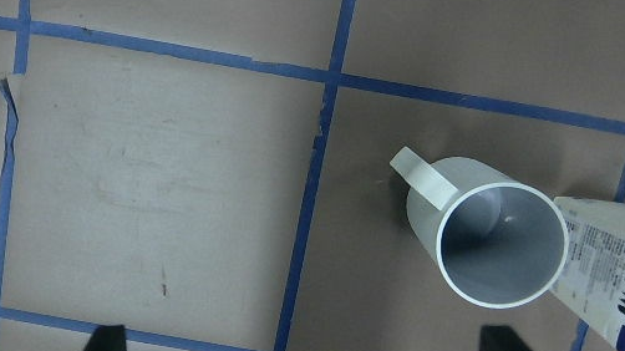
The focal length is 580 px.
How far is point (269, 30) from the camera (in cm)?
44.0
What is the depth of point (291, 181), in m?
0.458
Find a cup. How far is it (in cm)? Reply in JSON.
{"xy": [494, 235], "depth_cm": 44.9}
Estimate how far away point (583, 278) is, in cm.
38.9
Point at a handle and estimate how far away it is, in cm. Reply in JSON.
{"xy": [420, 174], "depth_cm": 37.6}
